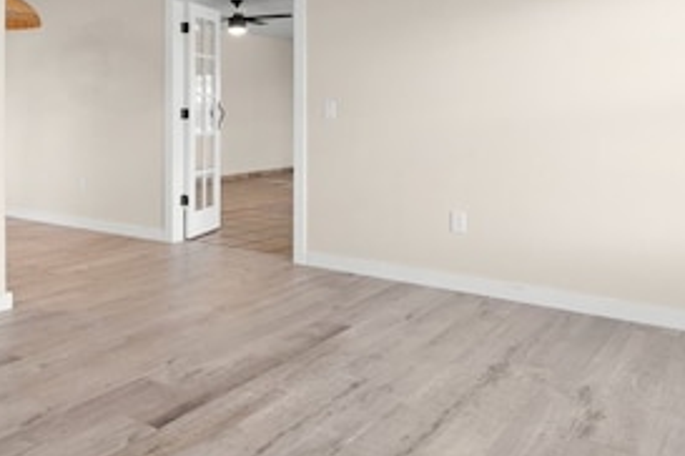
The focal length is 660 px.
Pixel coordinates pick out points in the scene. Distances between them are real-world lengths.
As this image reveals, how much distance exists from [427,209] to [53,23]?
412cm

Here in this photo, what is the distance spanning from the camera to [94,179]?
5909 mm

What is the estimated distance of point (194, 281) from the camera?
14.3 ft

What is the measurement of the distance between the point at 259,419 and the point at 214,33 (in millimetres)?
4123

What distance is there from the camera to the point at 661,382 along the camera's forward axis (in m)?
3.16

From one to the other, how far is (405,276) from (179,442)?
2464 mm

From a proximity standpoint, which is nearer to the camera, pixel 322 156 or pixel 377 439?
pixel 377 439

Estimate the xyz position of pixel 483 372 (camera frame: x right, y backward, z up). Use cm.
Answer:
(58, -317, -59)

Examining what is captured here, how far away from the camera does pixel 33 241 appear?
542cm

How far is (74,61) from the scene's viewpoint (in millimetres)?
5868

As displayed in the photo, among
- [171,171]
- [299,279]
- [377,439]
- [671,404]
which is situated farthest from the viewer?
[171,171]

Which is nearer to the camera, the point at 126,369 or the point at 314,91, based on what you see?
the point at 126,369

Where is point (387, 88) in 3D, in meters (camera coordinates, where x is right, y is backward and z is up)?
(0.29, -4.46, 0.97)

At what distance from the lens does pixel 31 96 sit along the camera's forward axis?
624 centimetres

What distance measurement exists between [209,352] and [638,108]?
260 cm

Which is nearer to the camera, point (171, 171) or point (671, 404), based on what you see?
point (671, 404)

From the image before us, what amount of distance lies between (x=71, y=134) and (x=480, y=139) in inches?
154

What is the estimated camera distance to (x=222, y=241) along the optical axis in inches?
222

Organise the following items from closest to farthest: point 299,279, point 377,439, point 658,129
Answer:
point 377,439 → point 658,129 → point 299,279

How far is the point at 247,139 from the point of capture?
10.5 metres

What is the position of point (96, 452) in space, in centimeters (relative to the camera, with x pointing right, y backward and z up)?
(-83, -226, -73)

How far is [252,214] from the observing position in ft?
23.3

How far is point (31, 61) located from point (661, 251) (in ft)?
18.4
